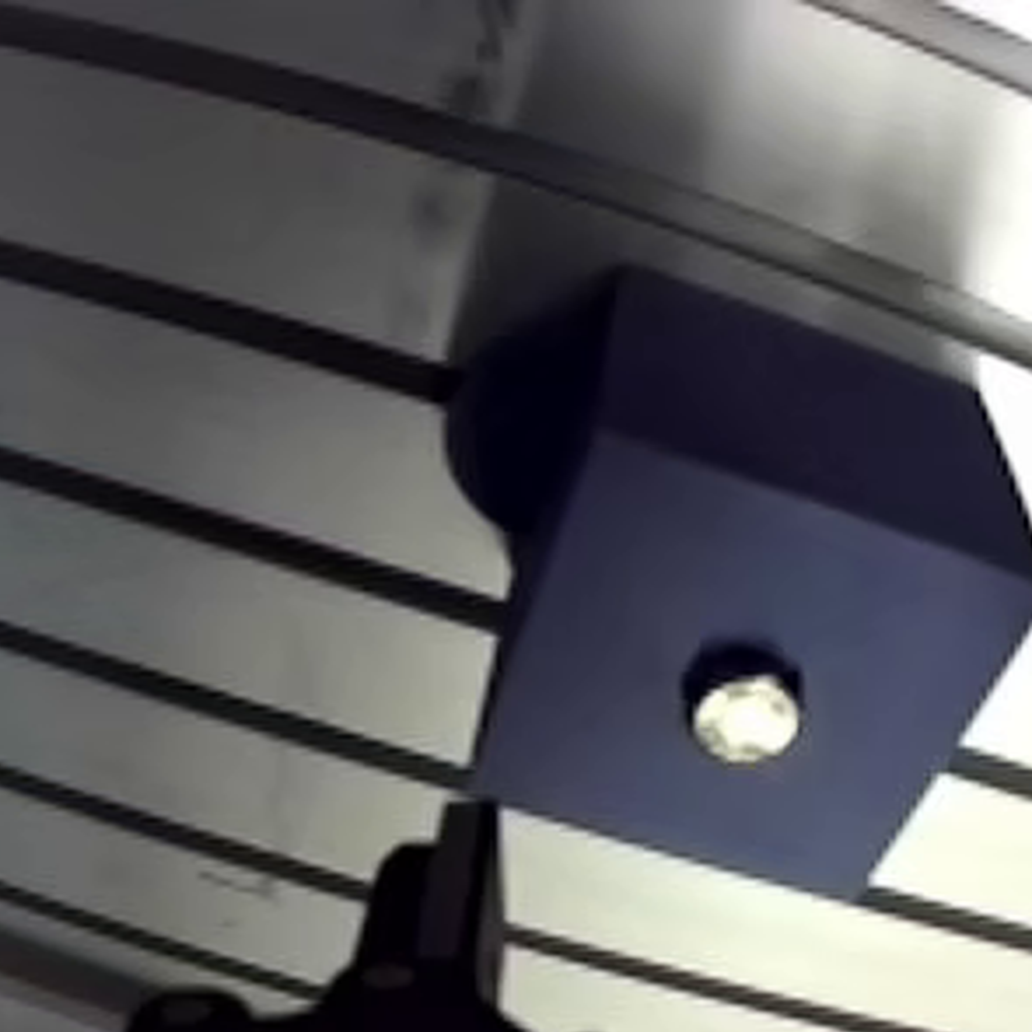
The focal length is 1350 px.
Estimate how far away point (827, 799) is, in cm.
22.6
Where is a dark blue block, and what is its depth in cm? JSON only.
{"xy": [760, 477], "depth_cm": 19.3}
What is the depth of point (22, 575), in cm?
29.7
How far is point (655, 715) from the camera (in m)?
0.218
